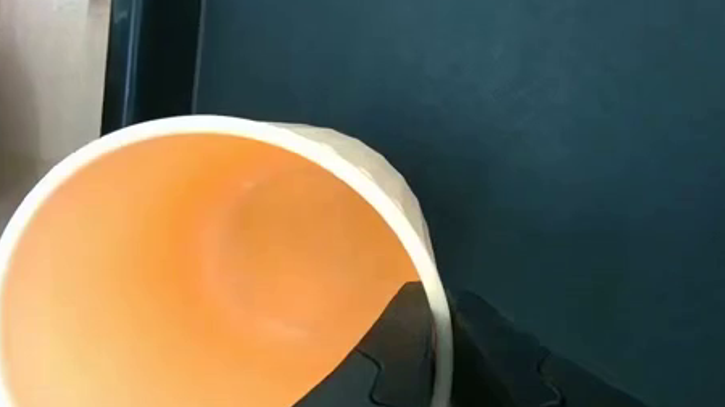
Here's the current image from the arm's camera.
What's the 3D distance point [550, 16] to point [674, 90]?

The distance is about 5.0 centimeters.

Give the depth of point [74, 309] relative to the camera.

Depth: 11.9 centimeters.

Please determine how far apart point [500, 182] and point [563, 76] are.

~4.3 centimeters

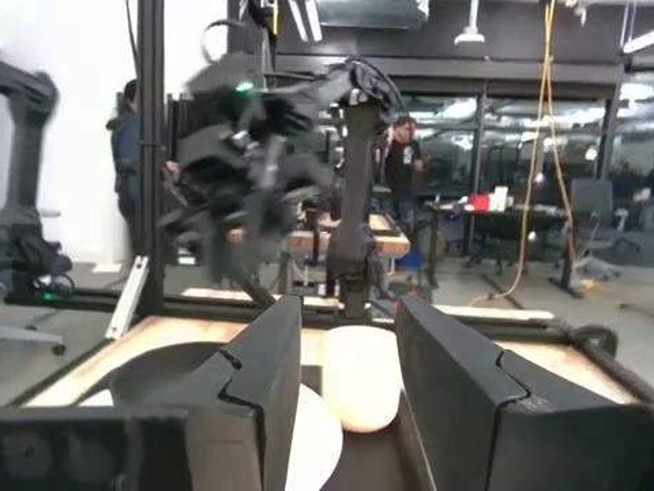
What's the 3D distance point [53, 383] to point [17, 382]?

The distance is about 230.0 centimeters.

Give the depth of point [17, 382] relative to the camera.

Depth: 232.6 centimeters.

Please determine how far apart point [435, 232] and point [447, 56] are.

~175.8 centimeters

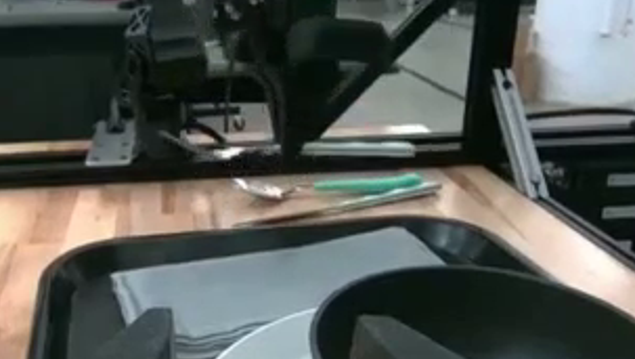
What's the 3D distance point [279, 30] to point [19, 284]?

The distance is about 28.5 centimeters.

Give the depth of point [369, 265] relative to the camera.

Depth: 54.1 centimeters.

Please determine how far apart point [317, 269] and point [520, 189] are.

~32.3 centimeters

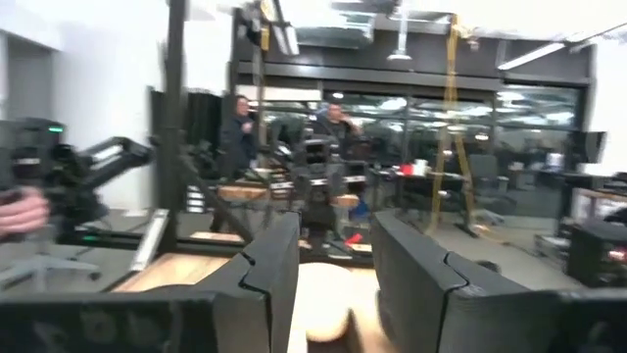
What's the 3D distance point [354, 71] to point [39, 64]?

The distance is about 403.3 centimeters.

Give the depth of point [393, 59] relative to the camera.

Depth: 454.1 centimeters.

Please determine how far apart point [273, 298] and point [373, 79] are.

~481.0 centimeters

